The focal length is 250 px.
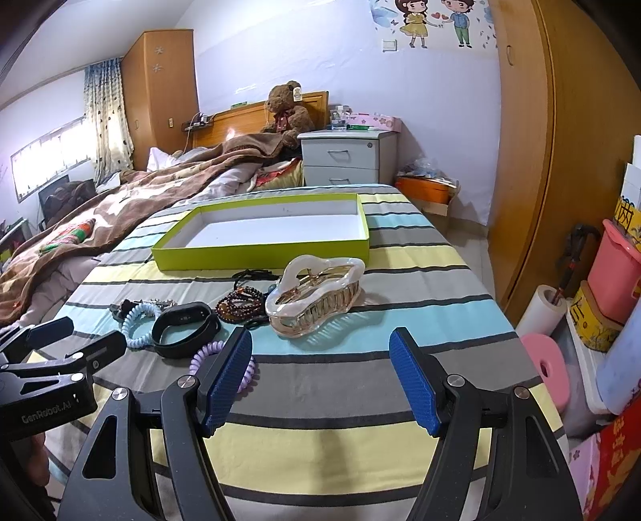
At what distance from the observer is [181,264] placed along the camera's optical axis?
0.908 ft

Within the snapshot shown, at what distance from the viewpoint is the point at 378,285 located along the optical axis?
0.235m

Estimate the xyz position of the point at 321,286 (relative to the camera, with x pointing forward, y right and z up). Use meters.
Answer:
(0.191, 0.002, -0.013)

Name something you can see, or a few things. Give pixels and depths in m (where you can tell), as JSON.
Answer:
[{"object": "wooden wardrobe", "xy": [533, 160]}, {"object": "black band", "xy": [186, 327]}, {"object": "empty lime-green box", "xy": [261, 251], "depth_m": 0.255}, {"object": "purple coil tie", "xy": [206, 352]}, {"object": "blue coil tie", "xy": [136, 325]}]

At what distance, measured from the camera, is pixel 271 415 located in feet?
0.444

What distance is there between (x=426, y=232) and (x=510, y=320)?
0.692 meters

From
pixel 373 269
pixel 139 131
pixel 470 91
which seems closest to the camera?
pixel 373 269

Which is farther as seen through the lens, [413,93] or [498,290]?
[413,93]

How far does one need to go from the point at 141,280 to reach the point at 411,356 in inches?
12.91

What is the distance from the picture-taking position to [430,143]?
3.906 feet

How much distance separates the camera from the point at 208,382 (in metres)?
0.072

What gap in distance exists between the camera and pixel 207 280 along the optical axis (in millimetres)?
261

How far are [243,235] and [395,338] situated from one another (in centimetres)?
28.7

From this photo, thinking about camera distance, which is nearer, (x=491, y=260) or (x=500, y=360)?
(x=500, y=360)

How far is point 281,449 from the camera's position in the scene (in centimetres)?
11.5

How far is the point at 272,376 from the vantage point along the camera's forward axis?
0.527 ft

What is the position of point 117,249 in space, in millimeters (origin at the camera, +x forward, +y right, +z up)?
(365, -395, 40)

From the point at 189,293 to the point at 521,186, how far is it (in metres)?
0.972
